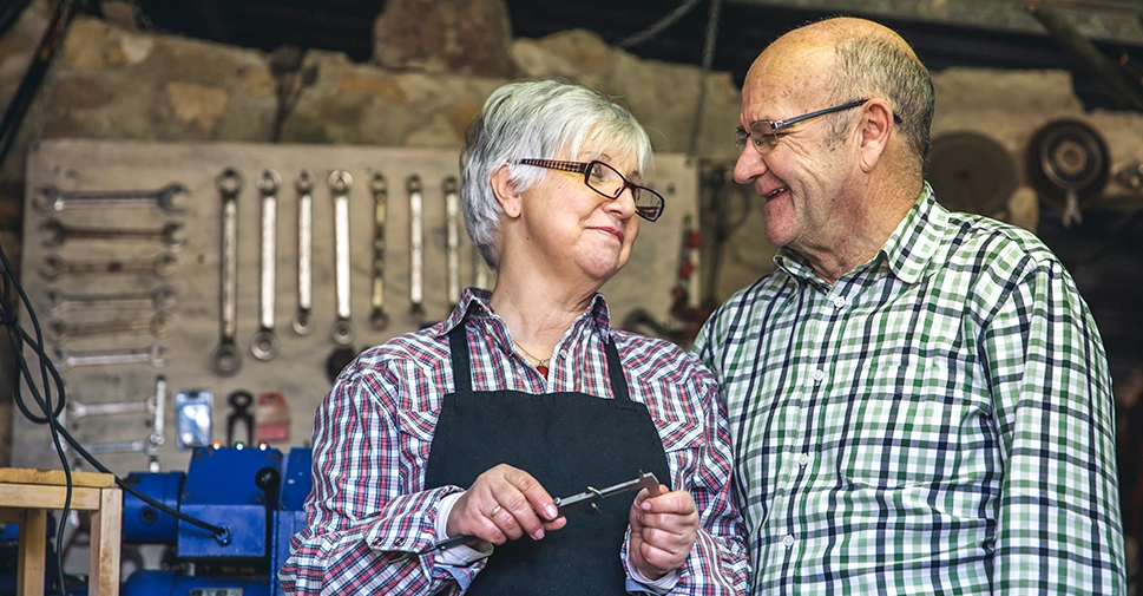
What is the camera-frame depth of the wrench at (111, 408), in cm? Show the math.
Edge pixels: (68, 411), (155, 406)
Real size parallel to the image plane ≈ 31.0 cm
Apparent size = √((155 − 68)² + (411 − 406)²) = 87 px
Focal length ≈ 1140 px
Distance from the camera = focal length × real size ÷ apparent size = 1140 × 31.0 ÷ 87 = 406.2 cm
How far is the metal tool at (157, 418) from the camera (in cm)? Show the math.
Edge pixels: (165, 376), (151, 471)
Real size parallel to the image plane ≈ 34.1 cm
Apparent size = √((165 − 151)² + (471 − 376)²) = 96 px
Distance from the camera = focal length × real size ÷ apparent size = 1140 × 34.1 ÷ 96 = 404.9 cm
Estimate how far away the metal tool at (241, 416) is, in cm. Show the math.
Edge pixels: (247, 390), (247, 444)
Real size parallel to the image plane ≈ 19.4 cm
Apparent size = 444 − 390 = 54 px
Distance from the camera = focal length × real size ÷ apparent size = 1140 × 19.4 ÷ 54 = 409.6 cm
